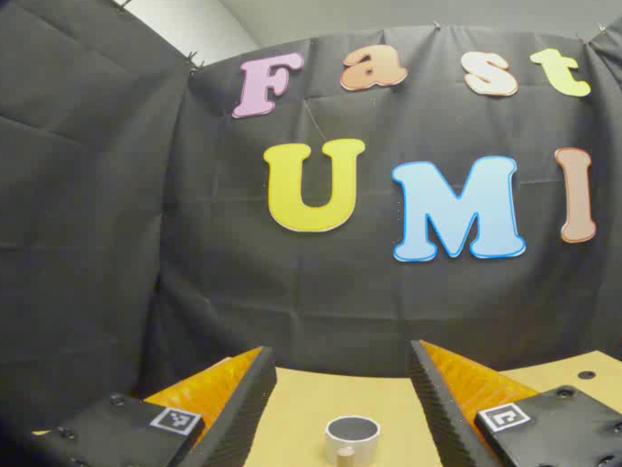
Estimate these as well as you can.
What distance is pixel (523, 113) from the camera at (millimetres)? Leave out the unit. 576
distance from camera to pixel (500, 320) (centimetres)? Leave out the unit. 58.9
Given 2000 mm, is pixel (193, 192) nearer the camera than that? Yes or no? Yes.
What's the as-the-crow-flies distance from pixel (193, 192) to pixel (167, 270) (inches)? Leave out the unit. 12.3
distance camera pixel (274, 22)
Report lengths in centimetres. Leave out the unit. 145.7
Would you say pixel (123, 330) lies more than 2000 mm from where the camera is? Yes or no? No.
